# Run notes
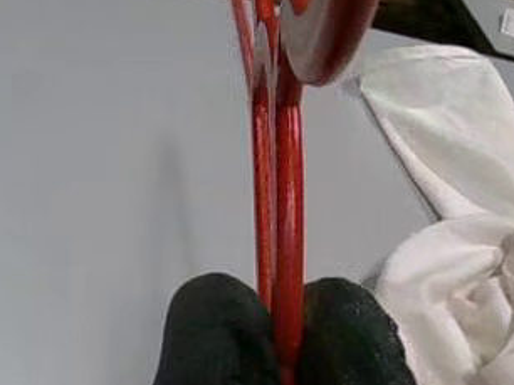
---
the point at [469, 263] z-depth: 33.2 centimetres
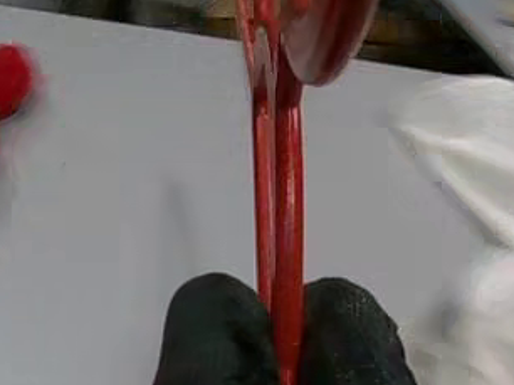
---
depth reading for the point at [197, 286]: 8.6 centimetres
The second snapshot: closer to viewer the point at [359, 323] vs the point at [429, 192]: the point at [359, 323]
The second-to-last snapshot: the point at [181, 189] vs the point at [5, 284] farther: the point at [181, 189]
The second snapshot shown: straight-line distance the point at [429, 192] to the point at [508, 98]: 11.7 centimetres
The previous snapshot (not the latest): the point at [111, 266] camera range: 31.5 centimetres
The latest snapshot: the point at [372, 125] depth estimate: 53.7 centimetres
